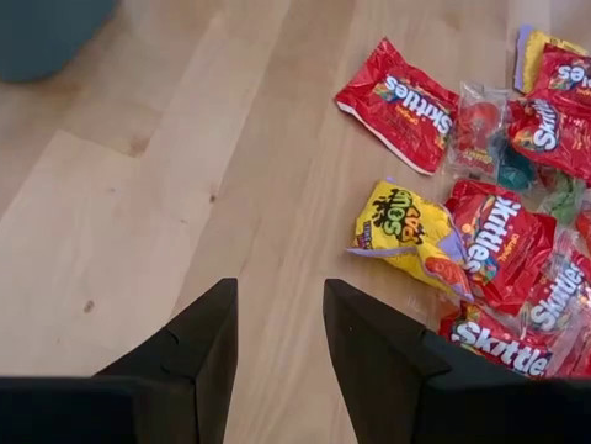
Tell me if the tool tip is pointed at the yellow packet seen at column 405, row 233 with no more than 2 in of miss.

no

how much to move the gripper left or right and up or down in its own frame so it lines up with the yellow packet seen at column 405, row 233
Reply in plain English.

The sideways and vertical offset from the gripper's axis to the yellow packet seen at column 405, row 233 is 7.3 cm to the right and 2.2 cm down.

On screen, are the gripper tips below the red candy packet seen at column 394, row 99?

Yes.

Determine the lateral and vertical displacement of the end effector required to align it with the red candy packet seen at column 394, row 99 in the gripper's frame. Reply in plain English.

The alignment correction needed for the red candy packet seen at column 394, row 99 in the gripper's frame is 8.7 cm to the right and 4.4 cm up.

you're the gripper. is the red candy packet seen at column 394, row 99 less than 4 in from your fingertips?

no

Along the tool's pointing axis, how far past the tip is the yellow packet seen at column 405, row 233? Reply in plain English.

The gripper's remaining advance to be level with the yellow packet seen at column 405, row 233 is 10.6 cm.

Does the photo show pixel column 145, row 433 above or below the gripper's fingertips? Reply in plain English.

In the photo, pixel column 145, row 433 is below the gripper's fingertips.

